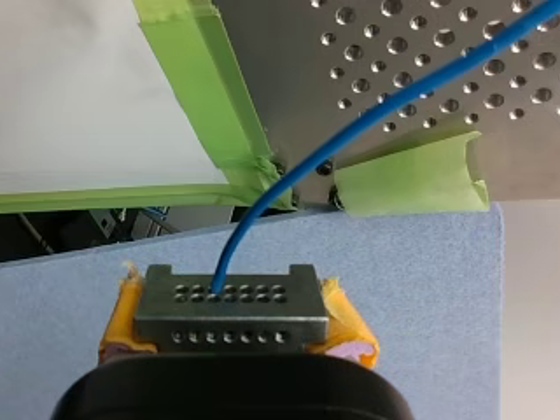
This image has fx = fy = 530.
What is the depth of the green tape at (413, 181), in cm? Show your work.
Actual size ~ 7.6 cm
Edge pixels: (339, 194), (470, 173)
Apparent size = sqrt((470 - 339)**2 + (194 - 173)**2) = 133 px
Distance = focal length * actual size / apparent size = 530 * 7.6 / 133 = 30.3 cm
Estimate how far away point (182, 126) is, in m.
0.326
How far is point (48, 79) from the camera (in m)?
0.326
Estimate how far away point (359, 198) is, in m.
0.326
